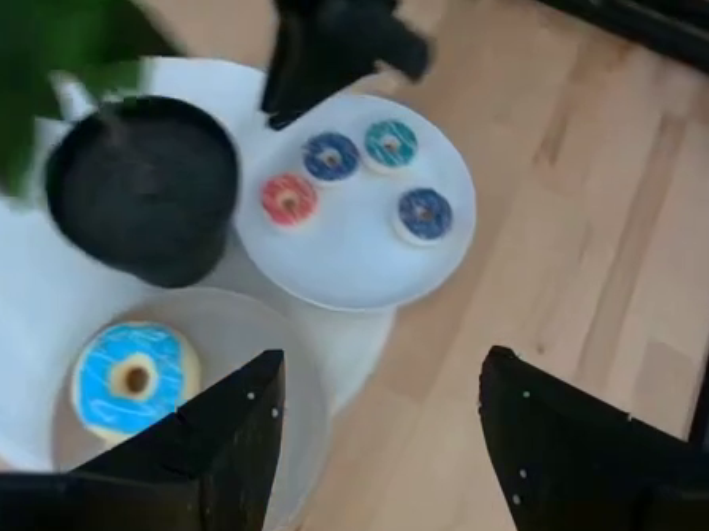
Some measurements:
- what correction lines the end effector up with the dark pot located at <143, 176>? horizontal and vertical
Tell me briefly.
- 12.4 cm left and 0.8 cm up, roughly.
- What is the forward (approach-axis) distance from the jaw tips to the mini light-blue donut located at <118, 414>? Tell me briefly.
- About 18.8 cm.
- Does the mini light-blue donut located at <118, 414> sit on the left-hand side of the gripper in this picture?
- yes
- Going 20 cm along the direction the fingers point: short of the mini blue donut located at <330, 149> still?
- yes
- how much do i slide the jaws over and up or down so they're lined up on the mini blue donut located at <330, 149>
Tell me briefly.
- It needs 0.2 cm left and 1.5 cm up.
